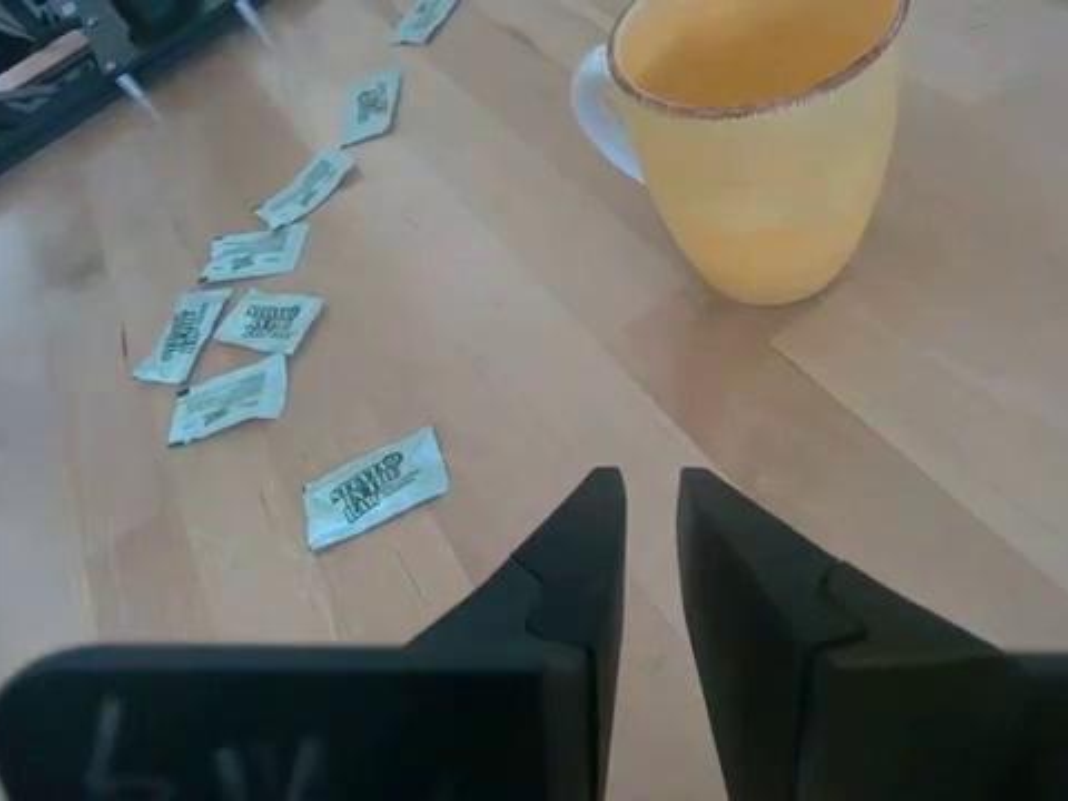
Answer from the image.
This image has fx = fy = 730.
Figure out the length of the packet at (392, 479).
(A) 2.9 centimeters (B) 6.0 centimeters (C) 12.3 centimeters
B
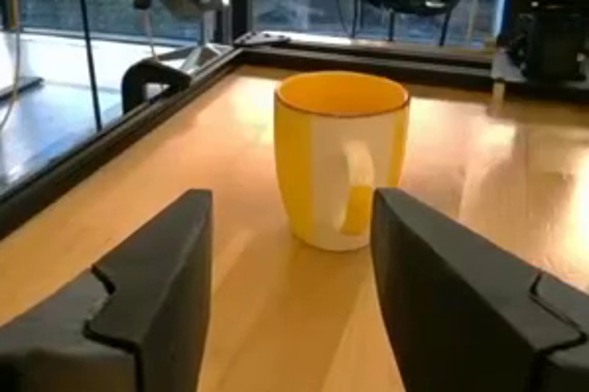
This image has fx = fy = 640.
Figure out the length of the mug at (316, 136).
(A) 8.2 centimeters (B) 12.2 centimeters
B
